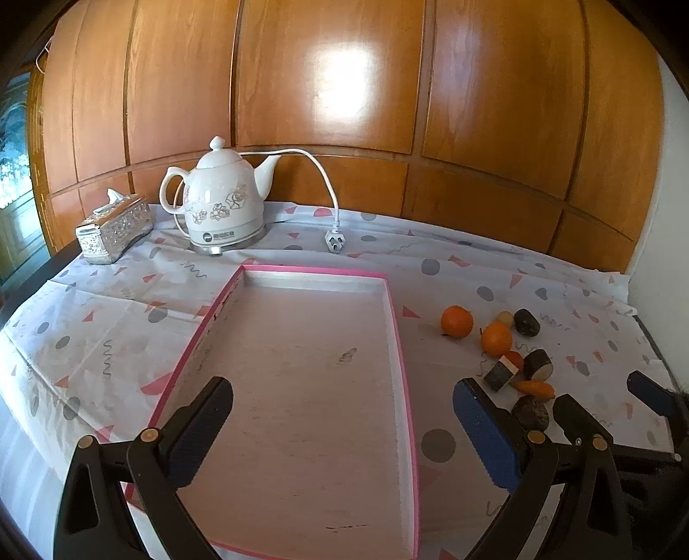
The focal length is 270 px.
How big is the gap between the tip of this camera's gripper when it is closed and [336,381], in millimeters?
102

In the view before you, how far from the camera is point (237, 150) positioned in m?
0.479

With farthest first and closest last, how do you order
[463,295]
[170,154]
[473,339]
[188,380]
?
[170,154] > [463,295] > [473,339] > [188,380]

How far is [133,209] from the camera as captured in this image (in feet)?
1.373

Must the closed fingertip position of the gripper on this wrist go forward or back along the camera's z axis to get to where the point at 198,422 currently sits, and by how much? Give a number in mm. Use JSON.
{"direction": "back", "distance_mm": 56}

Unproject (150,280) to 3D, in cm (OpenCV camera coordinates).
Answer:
(-30.5, -3.1, 34.1)

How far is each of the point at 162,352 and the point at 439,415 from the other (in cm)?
28.5

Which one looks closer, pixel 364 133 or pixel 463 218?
pixel 364 133

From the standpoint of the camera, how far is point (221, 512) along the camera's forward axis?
122mm

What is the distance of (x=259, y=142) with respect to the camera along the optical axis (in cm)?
46.1

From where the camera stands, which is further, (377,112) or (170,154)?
(170,154)

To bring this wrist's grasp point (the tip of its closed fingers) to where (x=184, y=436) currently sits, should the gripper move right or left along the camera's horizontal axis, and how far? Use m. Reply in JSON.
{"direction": "left", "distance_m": 0.049}

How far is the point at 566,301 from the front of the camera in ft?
1.230

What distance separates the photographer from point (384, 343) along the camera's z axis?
10.52 inches

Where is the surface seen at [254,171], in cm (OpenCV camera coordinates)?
(-15.0, -22.1, 40.0)

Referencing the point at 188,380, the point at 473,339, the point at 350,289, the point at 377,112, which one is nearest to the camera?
the point at 188,380

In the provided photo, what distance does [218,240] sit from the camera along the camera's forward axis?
0.404 meters

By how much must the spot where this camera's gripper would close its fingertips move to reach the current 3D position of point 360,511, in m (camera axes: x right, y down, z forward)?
(0.013, 0.107, 0.005)

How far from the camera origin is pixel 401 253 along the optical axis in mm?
440

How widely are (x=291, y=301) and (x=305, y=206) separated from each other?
0.269 meters

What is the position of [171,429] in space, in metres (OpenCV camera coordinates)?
(-0.055, 0.042, 0.065)

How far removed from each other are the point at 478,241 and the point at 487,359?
1.092 ft

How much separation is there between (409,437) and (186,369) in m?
0.189

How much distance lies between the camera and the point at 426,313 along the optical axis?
0.321 m

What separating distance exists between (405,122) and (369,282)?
13.16 inches

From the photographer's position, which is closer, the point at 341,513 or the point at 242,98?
the point at 341,513

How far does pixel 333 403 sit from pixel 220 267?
268 mm
